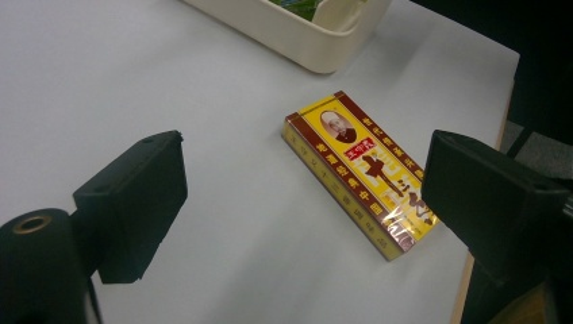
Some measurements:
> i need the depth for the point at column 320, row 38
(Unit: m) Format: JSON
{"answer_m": 0.237}
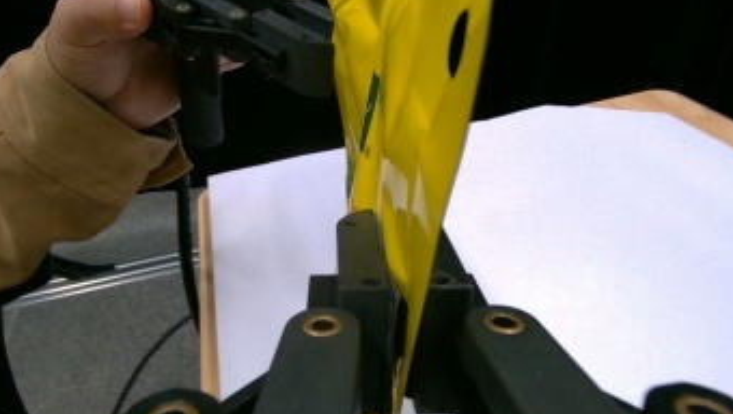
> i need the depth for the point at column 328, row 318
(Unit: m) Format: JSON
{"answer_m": 0.071}
